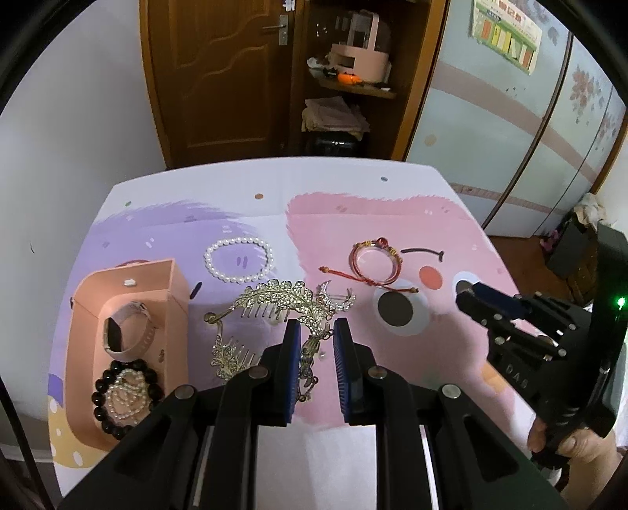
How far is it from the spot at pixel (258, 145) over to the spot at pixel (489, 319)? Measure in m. approx. 1.566 m
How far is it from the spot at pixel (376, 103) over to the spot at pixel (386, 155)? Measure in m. approx. 0.272 m
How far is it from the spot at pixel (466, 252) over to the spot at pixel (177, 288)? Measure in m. approx. 0.372 m
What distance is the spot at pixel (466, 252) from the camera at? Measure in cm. approx. 30.8 cm
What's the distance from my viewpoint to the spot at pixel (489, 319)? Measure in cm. approx. 14.7 cm
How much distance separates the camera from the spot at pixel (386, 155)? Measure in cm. approx. 88.4 cm
